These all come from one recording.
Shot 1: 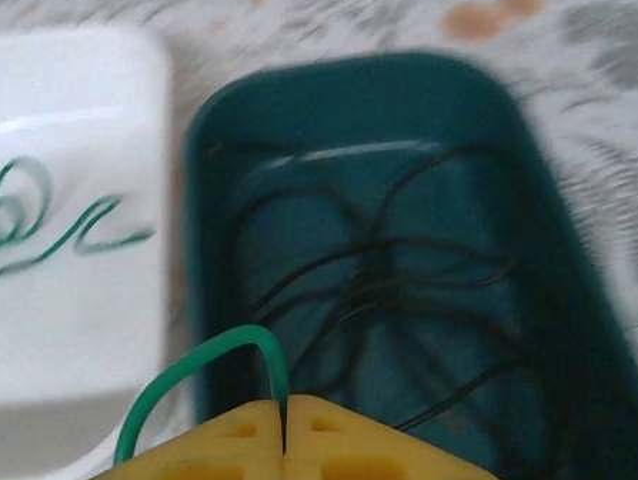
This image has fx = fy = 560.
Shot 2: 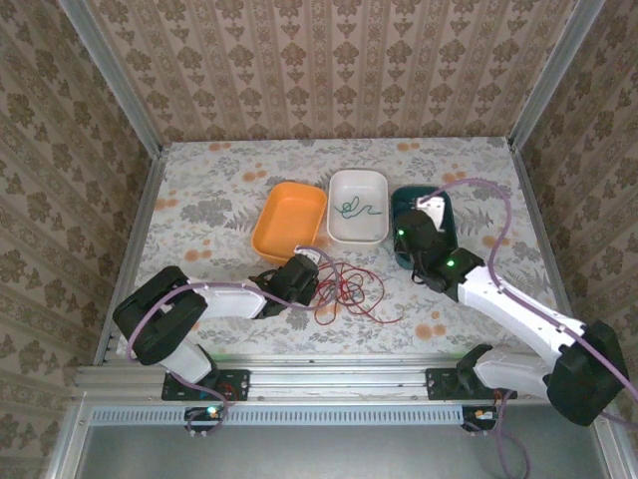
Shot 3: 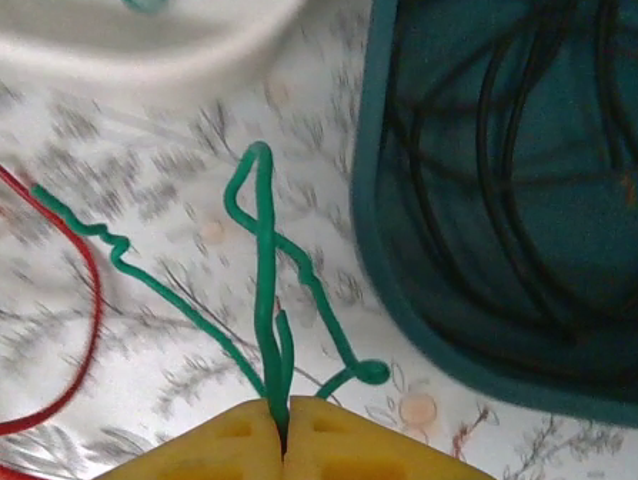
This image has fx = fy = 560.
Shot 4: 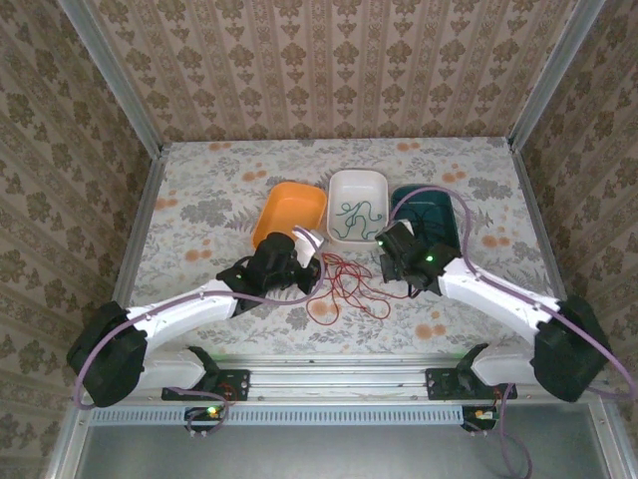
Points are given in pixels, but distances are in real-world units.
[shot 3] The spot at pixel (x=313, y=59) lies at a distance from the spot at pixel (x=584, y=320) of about 5.2 in.
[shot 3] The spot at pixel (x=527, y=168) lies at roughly 8.0 in from the camera.
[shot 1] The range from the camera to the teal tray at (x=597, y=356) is 8.9 in.
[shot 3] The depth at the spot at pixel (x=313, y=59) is 7.9 in.
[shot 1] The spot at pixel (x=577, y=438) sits 9.5 in from the camera.
